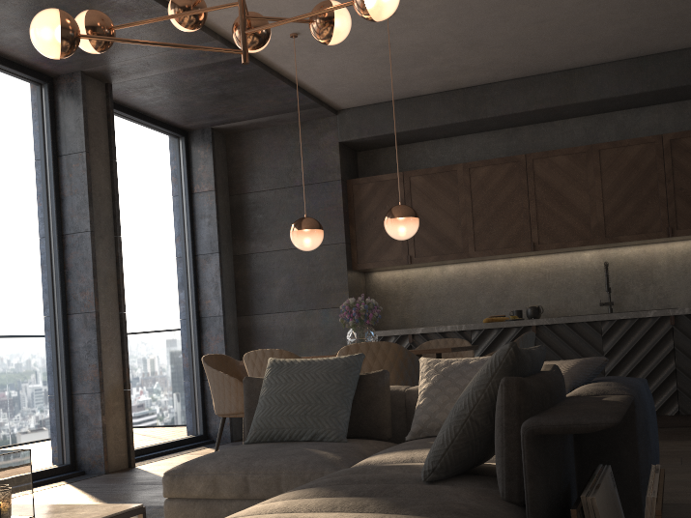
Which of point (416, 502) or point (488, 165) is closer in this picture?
point (416, 502)

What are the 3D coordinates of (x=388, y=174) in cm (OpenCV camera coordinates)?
(41, -78, 808)

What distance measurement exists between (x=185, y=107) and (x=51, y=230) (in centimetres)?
180

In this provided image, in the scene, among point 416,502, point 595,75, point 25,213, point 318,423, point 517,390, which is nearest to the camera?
point 416,502

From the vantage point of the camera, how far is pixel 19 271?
604 centimetres

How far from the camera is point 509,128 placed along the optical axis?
8058mm

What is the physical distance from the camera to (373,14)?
11.3 feet

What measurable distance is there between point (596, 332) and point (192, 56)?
12.7ft

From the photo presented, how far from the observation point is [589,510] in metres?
2.22

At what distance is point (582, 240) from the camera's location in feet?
24.3

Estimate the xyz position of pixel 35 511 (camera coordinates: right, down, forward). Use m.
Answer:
(-1.05, 0.85, 2.81)

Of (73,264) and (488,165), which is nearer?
(73,264)

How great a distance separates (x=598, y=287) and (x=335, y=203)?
2523mm

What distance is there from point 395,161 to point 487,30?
7.33 feet

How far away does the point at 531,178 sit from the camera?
7600 mm

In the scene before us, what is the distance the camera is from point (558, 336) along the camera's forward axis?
7.16 metres

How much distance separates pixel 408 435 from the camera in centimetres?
383

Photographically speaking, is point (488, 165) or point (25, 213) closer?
point (25, 213)

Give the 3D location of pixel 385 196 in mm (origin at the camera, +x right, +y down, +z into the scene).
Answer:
(372, -579, 8088)

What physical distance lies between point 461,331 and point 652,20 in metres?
2.88

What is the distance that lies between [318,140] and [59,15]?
16.1 feet

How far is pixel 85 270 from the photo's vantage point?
636 cm

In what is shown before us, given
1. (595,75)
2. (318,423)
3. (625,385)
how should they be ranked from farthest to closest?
(595,75), (318,423), (625,385)
